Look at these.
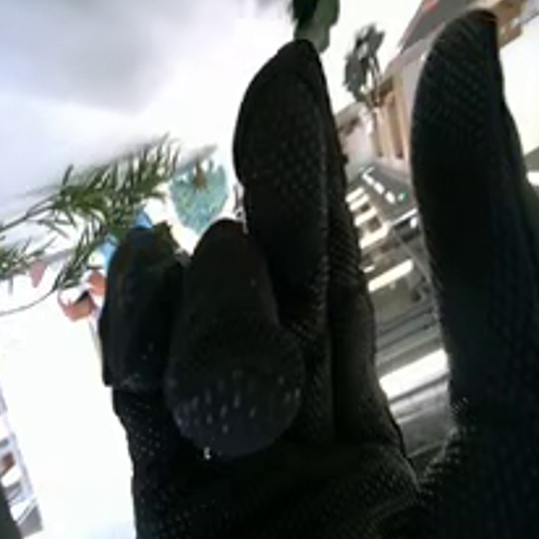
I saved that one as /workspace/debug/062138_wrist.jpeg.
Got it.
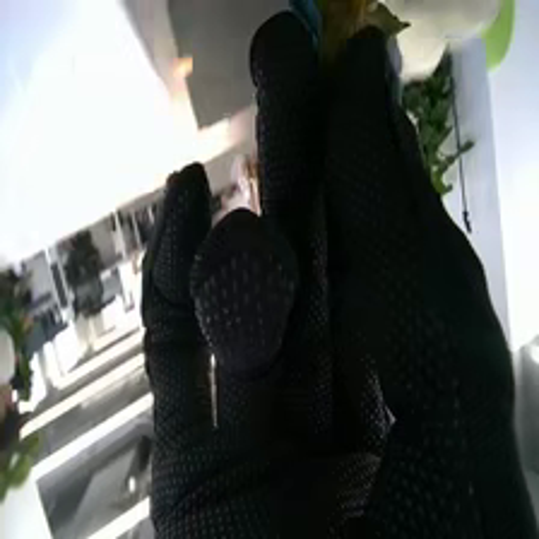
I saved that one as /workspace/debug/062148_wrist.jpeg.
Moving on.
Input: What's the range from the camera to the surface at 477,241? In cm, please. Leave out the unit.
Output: 212.1
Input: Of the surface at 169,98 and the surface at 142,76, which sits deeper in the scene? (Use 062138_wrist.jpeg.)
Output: surface at 169,98
